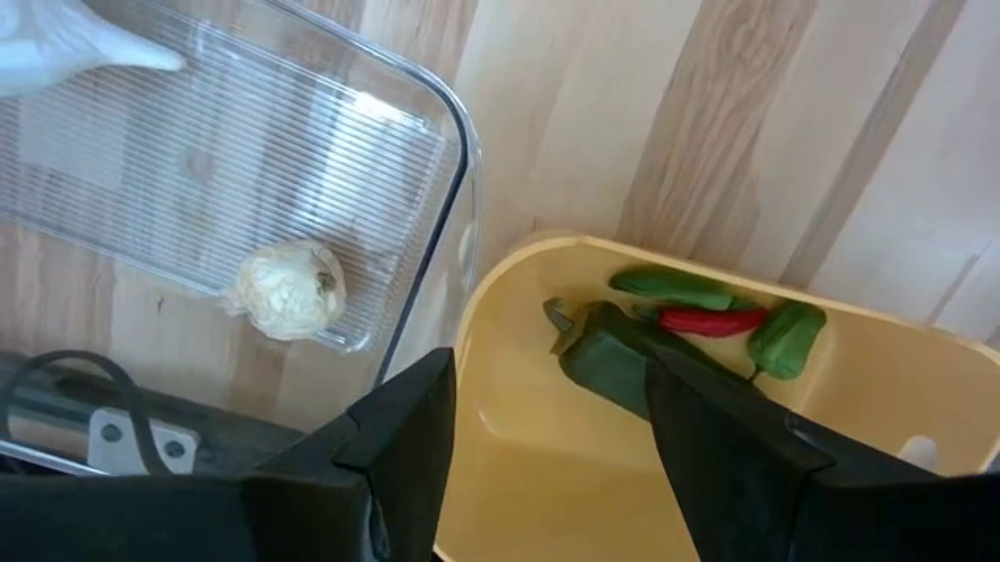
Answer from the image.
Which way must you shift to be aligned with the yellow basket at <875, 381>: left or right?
Right.
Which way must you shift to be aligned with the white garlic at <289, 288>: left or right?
Left.
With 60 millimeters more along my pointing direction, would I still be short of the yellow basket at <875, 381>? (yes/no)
yes
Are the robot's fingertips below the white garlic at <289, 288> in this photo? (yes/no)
Yes.
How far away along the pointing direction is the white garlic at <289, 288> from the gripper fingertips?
That'd be 9.4 centimeters.
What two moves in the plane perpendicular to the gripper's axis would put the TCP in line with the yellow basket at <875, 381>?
It's 16.0 centimeters right and 6.5 centimeters down.
